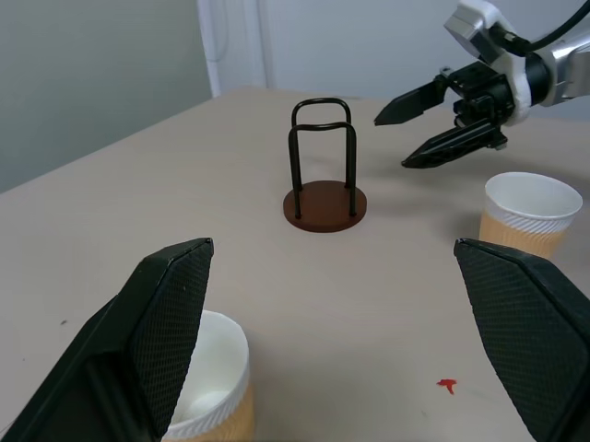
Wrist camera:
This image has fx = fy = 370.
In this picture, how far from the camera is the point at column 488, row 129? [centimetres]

approx. 31.4 centimetres

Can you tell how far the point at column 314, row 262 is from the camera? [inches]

approx. 14.7 inches

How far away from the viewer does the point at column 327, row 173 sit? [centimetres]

approx. 50.7 centimetres

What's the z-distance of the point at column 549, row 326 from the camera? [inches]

approx. 2.6 inches

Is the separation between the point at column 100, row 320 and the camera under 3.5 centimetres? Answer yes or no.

no

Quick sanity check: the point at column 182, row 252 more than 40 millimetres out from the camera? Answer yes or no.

yes

